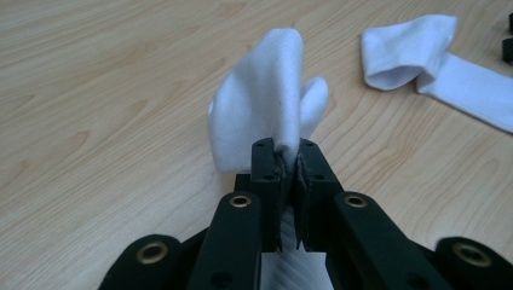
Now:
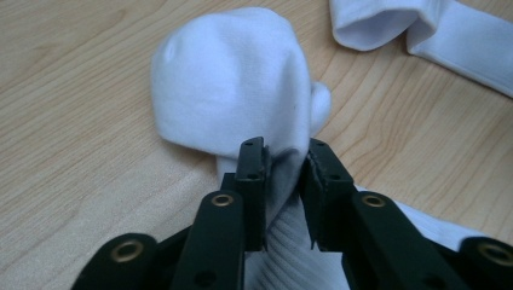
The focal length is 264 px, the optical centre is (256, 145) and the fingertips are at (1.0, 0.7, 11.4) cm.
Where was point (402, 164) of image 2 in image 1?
[411, 166]
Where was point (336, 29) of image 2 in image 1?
[367, 76]
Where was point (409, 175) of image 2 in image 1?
[416, 173]
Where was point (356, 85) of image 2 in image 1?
[380, 113]
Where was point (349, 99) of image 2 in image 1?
[375, 122]
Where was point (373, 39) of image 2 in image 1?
[392, 83]
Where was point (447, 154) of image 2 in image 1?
[443, 161]
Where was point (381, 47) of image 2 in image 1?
[398, 88]
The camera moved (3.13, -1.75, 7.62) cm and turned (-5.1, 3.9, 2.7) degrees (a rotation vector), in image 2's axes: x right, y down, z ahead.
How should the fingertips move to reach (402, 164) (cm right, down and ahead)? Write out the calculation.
Same point in image 1: (411, 166)
Lens distortion: small
With the camera's turn undone = (411, 166) rotated by (5.1, -3.9, -2.7) degrees = (388, 135)
Disparity in y = 135 - 164 = -29 px
Pixels from centre = 135 - 145 = -10 px
Depth = (focal length * move down - pixels from centre * move ahead) / disparity = (264 * (-1.75) - (-10) * 7.62) / (-29) = (-462 - (-76.2)) / (-29) = -385.8 / (-29) = 13.3 cm
Right of the camera = (x - centre x) * depth / focal length = (402 - 256) * 13.3 / 264 = 7.4 cm
Down from the camera = (y - centre y) * depth / focal length = (164 - 145) * 13.3 / 264 = 1.0 cm
From the fingertips = (right, down, depth) - fingertips = (7.4, 1.0, 13.3) - (1.0, 0.7, 11.4) = (6.4, 0.3, 1.9) cm
Between the fingers? no
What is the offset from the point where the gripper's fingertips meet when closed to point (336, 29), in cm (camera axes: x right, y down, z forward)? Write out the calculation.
Same point in image 1: (367, 76)
Lens distortion: small
With the camera's turn undone = (367, 76) rotated by (5.1, -3.9, -2.7) degrees = (345, 48)
Disparity in y = 48 - 29 = 19 px
Pixels from centre = 48 - 145 = -97 px
Depth = (focal length * move down - pixels from centre * move ahead) / disparity = (264 * (-1.75) - (-97) * 7.62) / 19 = (-462 - (-739.14)) / 19 = 277.14 / 19 = 14.6 cm
Right of the camera = (x - centre x) * depth / focal length = (336 - 256) * 14.6 / 264 = 4.4 cm
Down from the camera = (y - centre y) * depth / focal length = (29 - 145) * 14.6 / 264 = -6.4 cm
From the fingertips = (right, down, depth) - fingertips = (4.4, -6.4, 14.6) - (1.0, 0.7, 11.4) = (3.4, -7.1, 3.2) cm
Between the fingers? no
